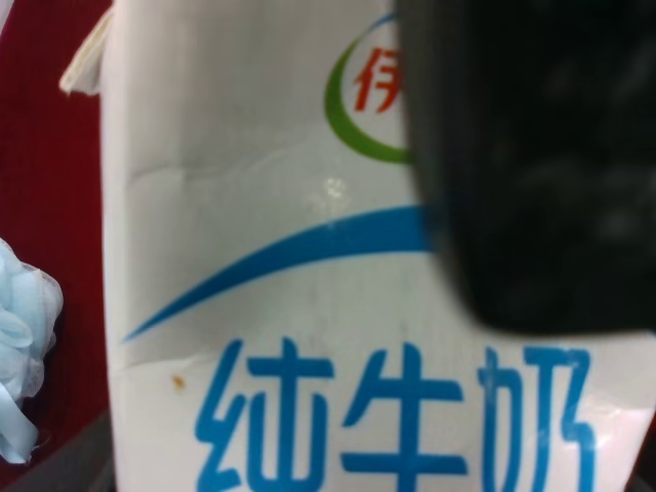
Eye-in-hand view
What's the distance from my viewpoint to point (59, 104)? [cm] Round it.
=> 45 cm
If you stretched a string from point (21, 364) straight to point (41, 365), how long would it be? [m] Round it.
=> 0.02 m
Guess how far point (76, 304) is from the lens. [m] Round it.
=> 0.41 m
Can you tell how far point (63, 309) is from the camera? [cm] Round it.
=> 41 cm
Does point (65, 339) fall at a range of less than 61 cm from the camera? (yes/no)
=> Yes
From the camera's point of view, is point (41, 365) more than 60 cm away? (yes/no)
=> No
